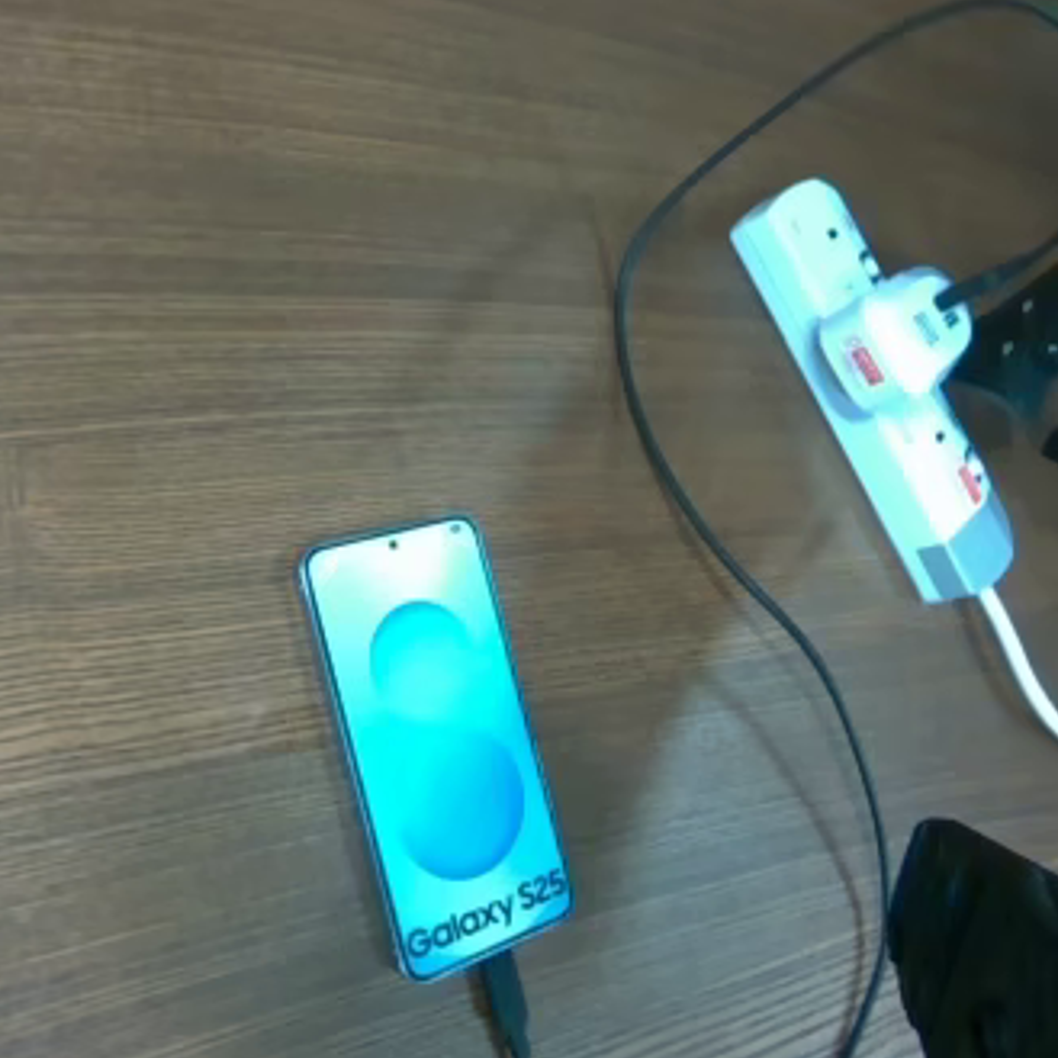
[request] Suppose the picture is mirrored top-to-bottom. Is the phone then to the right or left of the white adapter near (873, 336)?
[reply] left
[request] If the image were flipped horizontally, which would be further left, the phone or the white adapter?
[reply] the white adapter
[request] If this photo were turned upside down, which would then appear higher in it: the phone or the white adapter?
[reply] the phone
